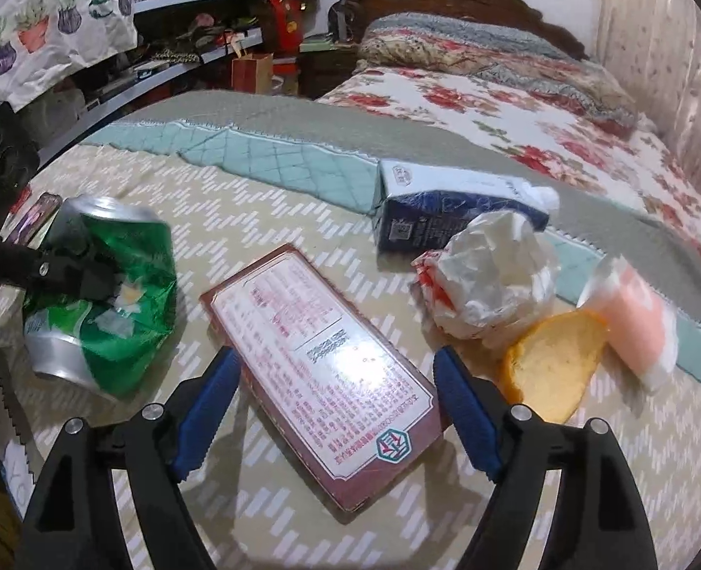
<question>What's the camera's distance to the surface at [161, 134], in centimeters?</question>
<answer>~32.8 cm.</answer>
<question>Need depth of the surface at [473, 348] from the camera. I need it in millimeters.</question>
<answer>~153 mm.</answer>
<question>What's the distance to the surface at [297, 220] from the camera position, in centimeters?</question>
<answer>~21.2 cm.</answer>
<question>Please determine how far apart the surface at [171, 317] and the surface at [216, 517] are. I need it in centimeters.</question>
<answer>~10.1 cm.</answer>
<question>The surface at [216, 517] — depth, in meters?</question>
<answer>~0.094 m.</answer>
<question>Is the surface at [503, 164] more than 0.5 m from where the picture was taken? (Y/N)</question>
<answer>N.</answer>
